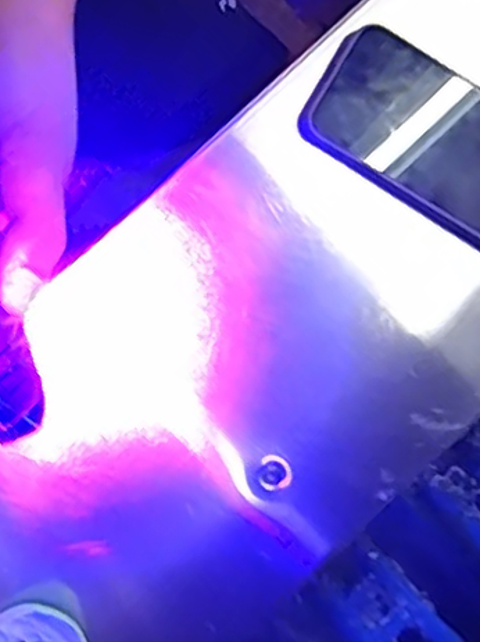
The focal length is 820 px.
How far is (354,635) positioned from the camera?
0.582m

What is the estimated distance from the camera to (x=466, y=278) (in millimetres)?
762

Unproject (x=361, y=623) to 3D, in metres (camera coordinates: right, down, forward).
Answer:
(0.077, 0.201, 0.582)

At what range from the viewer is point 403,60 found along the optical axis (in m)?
0.522

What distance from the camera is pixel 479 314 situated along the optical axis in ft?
1.836

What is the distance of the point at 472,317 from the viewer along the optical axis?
1.839ft

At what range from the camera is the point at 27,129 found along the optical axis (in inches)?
10.81

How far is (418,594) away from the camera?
59.6 cm

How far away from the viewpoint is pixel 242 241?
0.803 m

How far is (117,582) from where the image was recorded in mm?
715
